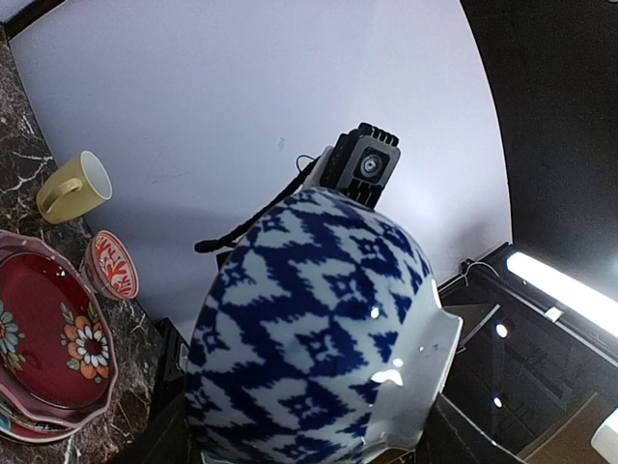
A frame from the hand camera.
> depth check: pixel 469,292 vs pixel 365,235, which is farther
pixel 469,292
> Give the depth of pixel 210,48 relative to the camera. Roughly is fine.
540 millimetres
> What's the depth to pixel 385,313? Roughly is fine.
72 millimetres
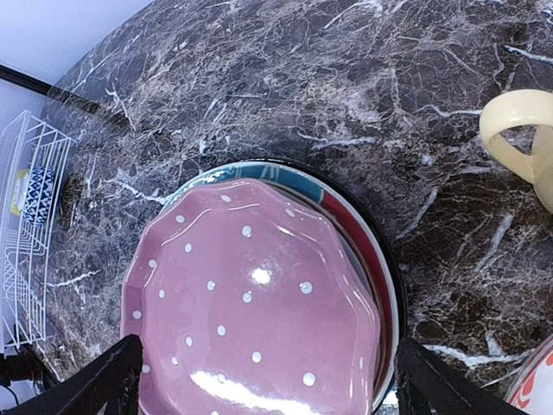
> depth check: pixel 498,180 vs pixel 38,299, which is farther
pixel 38,299
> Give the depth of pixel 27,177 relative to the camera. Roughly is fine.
394 millimetres
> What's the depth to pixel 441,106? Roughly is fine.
172 millimetres
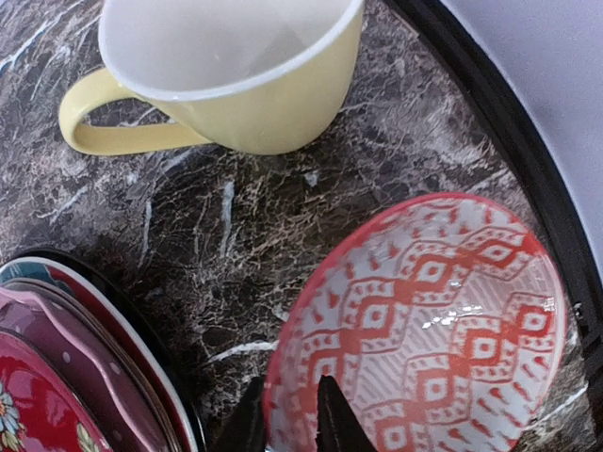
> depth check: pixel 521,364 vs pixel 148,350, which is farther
pixel 148,350
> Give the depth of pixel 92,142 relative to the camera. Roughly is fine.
107 millimetres
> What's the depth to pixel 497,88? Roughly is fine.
179 millimetres
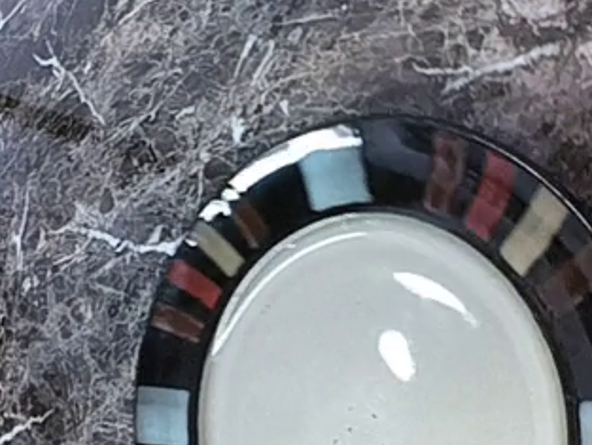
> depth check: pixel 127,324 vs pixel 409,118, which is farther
pixel 127,324
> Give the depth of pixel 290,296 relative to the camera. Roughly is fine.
252 millimetres
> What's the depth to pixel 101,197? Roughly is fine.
387 millimetres
